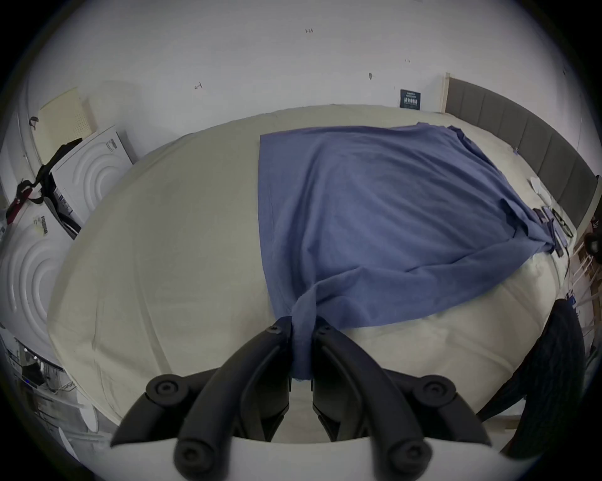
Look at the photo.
From the camera's viewpoint, the closer of the surface at 384,281 and the surface at 456,203 is the surface at 384,281.
In this image, the depth of the surface at 294,316 is roughly 10.9 centimeters.
Measured in 3D, the distance from the surface at 384,281 to the surface at 456,203 is 19.9 centimeters.
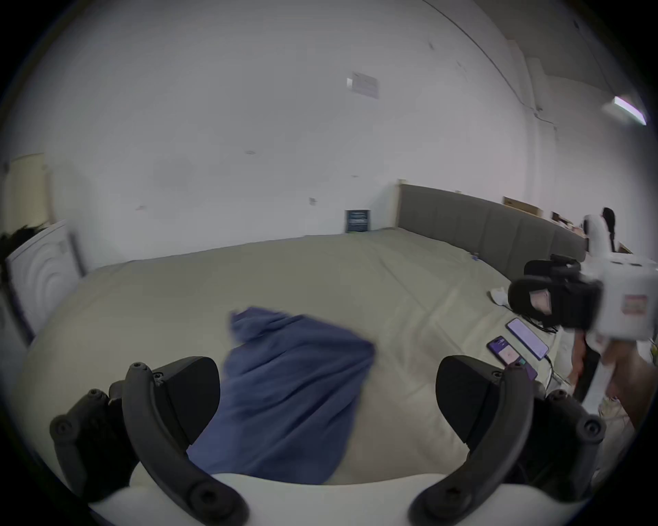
From the camera's viewpoint, the closer of the surface at 491,280 and the surface at 232,246 is the surface at 491,280.
In this image, the depth of the surface at 353,171 is roughly 110.9 centimeters.
Measured in 3D, the distance from the surface at 393,376 to the surface at 491,280 is 60.1 centimeters.
